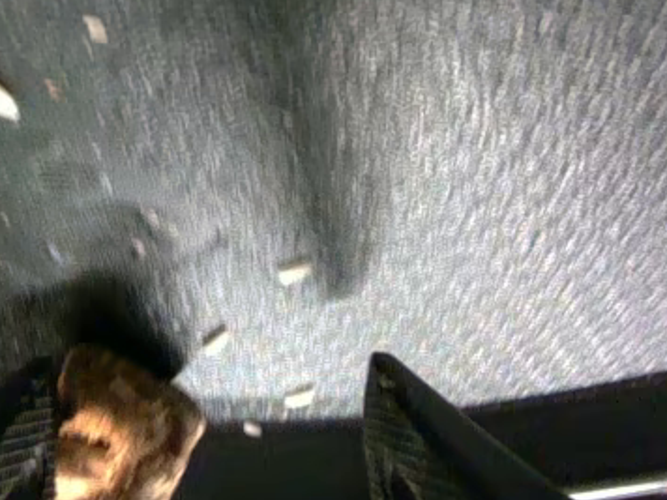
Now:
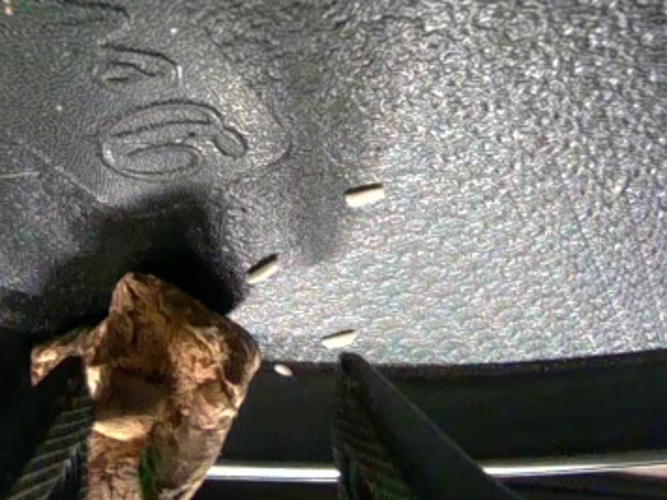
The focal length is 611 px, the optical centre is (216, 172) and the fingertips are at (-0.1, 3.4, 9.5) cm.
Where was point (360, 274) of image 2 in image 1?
[308, 337]
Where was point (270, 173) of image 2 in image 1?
[205, 256]
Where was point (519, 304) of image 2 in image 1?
[464, 352]
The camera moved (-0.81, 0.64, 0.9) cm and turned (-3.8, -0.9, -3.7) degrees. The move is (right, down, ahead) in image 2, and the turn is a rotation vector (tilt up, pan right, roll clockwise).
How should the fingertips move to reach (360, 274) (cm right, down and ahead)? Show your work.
In image 1: (308, 337)
Lens distortion: small
Corrected for the turn = (308, 337) rotated by (3.8, 0.9, 3.7) degrees = (307, 300)
Shift in x = 307 − 360 = -53 px
Pixels from centre = 307 − 216 = 91 px
Depth = (focal length × move right − pixels from centre × move ahead) / shift = (611 × (-0.81) − 91 × 0.9) / (-53) = (-494.91 − 81.9) / (-53) = -576.81 / (-53) = 10.9 cm
Right of the camera = (x − centre x) × depth / focal length = (360 − 216) × 10.9 / 611 = 2.6 cm
Down from the camera = (y − centre y) × depth / focal length = (274 − 172) × 10.9 / 611 = 1.8 cm
From the fingertips = (right, down, depth) − fingertips = (2.6, 1.8, 10.9) − (-0.1, 3.4, 9.5) = (2.7, -1.6, 1.4) cm
If I closed now, would that point be between the fingertips? no
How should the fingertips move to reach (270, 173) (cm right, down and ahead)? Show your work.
In image 1: (205, 256)
Lens distortion: small
Corrected for the turn = (205, 256) rotated by (3.8, 0.9, 3.7) degrees = (211, 214)
Shift in x = 211 − 270 = -59 px
Pixels from centre = 211 − 216 = -5 px
Depth = (focal length × move right − pixels from centre × move ahead) / shift = (611 × (-0.81) − (-5) × 0.9) / (-59) = (-494.91 − (-4.5)) / (-59) = -490.41 / (-59) = 8.3 cm
Right of the camera = (x − centre x) × depth / focal length = (270 − 216) × 8.3 / 611 = 0.7 cm
Down from the camera = (y − centre y) × depth / focal length = (173 − 172) × 8.3 / 611 = 0.0 cm
From the fingertips = (right, down, depth) − fingertips = (0.7, 0.0, 8.3) − (-0.1, 3.4, 9.5) = (0.8, -3.4, -1.2) cm
If I closed now, would that point be between the fingertips? no
